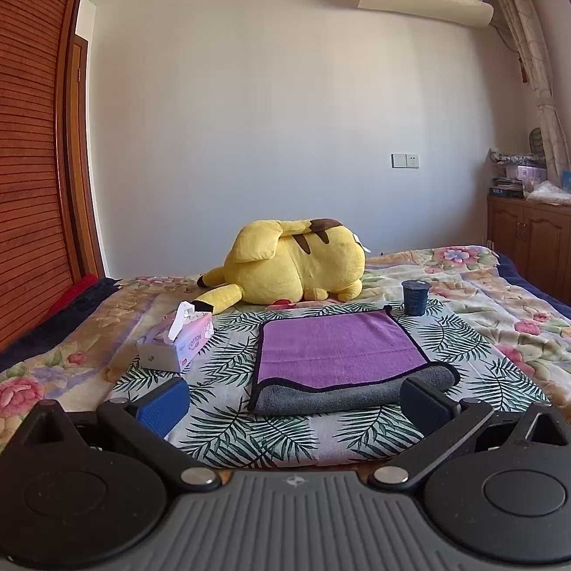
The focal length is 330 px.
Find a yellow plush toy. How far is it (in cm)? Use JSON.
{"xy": [275, 260], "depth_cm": 82.9}
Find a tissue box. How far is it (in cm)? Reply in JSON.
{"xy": [158, 353], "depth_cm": 51.7}
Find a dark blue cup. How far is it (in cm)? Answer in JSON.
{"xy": [414, 288], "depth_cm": 67.0}
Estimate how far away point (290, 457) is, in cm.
33.5
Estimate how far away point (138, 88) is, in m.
1.475
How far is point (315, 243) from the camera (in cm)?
85.6
